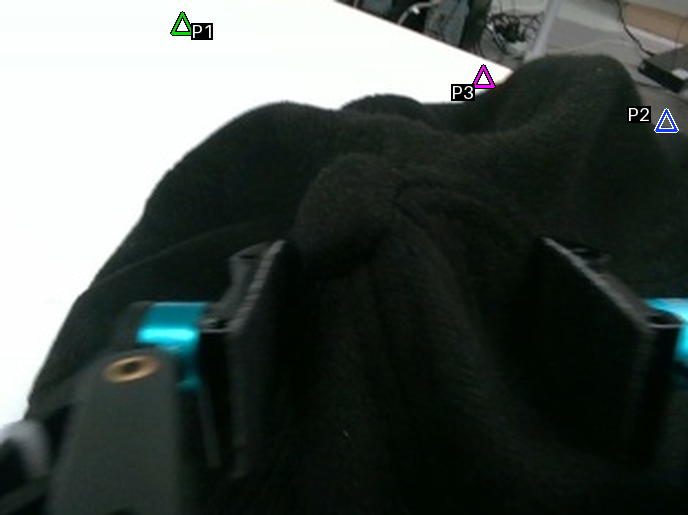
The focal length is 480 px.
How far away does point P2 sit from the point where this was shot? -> Approx. 1567 mm.
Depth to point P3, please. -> Approx. 333 mm.
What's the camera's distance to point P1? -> Approx. 339 mm.
